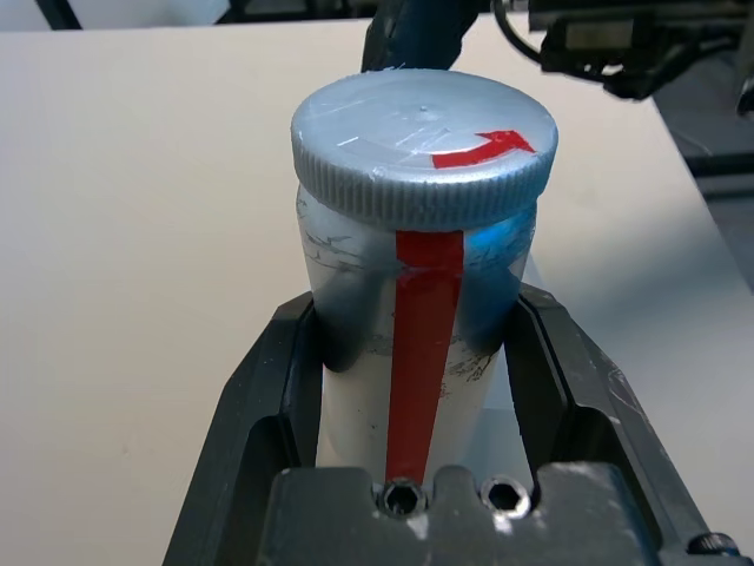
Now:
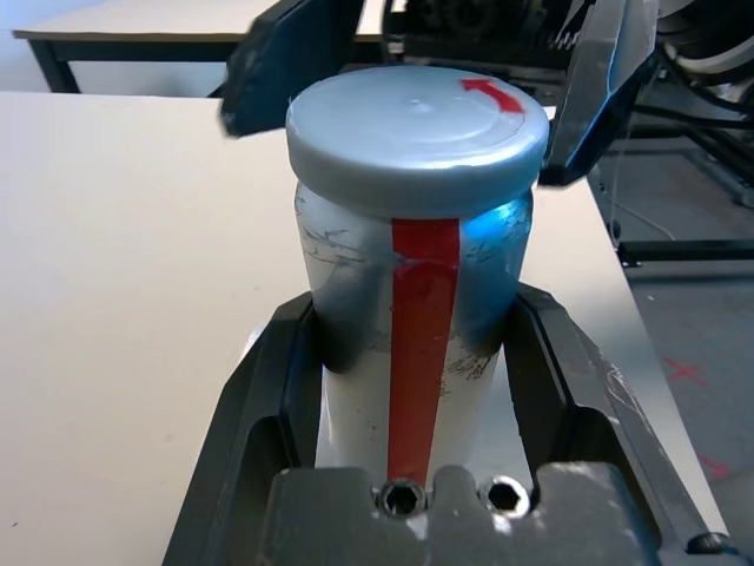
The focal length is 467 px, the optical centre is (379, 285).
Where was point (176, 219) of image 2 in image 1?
[193, 159]
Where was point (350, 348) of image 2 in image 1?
on the gripper
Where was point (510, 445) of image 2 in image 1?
hidden
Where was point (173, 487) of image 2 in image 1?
hidden
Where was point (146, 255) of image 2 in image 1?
[168, 196]
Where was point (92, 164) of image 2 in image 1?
[103, 105]
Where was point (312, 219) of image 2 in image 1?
moved
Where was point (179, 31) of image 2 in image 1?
out of view
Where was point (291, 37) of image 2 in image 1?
out of view
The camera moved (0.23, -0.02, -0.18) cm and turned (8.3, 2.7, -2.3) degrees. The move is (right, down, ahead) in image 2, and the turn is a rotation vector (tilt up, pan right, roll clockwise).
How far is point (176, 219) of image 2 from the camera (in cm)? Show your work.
Match in image 1: (193, 159)
Lens distortion: small
Without the rotation = (193, 159) rotated by (-8.3, -2.7, 2.3) degrees = (177, 220)
Disparity in x = 177 - 176 = 1 px, too small to triangulate
Estimated depth ≈ 40.2 cm
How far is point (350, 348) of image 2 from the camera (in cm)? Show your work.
Match in image 1: it moves with the camera, so can't triangulate
Estimated depth ≈ 10.6 cm
